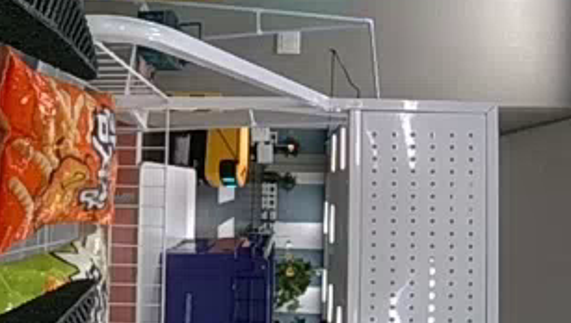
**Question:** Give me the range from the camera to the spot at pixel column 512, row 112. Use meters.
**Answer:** 2.22

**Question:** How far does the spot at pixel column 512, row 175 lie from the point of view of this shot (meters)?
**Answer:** 2.73

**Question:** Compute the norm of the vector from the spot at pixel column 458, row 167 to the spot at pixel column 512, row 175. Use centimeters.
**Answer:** 252

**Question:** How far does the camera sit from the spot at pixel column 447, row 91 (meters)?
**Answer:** 2.14

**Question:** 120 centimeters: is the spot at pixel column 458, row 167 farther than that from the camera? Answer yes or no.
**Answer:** No

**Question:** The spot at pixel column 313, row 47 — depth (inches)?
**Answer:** 85

